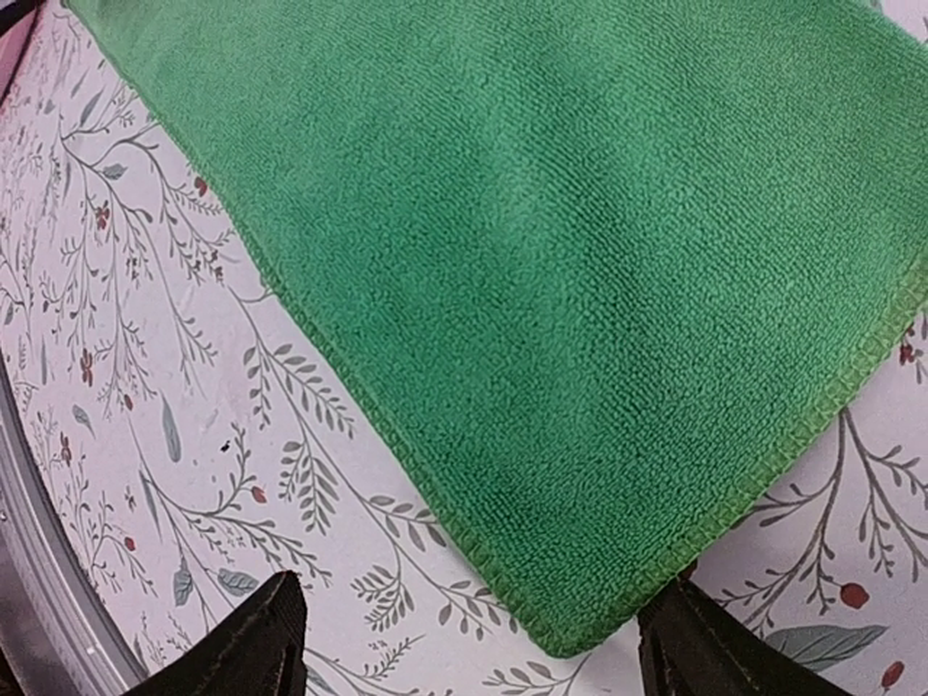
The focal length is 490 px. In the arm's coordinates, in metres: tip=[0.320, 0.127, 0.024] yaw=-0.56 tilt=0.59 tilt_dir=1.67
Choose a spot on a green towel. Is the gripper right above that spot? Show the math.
Green towel: pixel (598, 245)
Where the gripper would land: (487, 580)
Offset right in the image ≈ 0.025 m
Offset up in the image ≈ 0.071 m
Image right, in the arm's axes = (cos(yaw), sin(yaw)) = (cos(-0.56), sin(-0.56)) = (0.847, -0.531)
Image up, in the arm's axes = (-sin(yaw), cos(yaw)) = (0.531, 0.847)
Move = offset right × image right + offset up × image up = 0.025 × (0.847, -0.531) + 0.071 × (0.531, 0.847) = (0.059, 0.047) m
Goal = tip + move = (0.320, 0.127) + (0.059, 0.047) = (0.379, 0.174) m
Length of the move = √(0.059² + 0.047²) = 0.075 m
Lined up (within 0.02 m)? 0.075 ≥ 0.02, so no
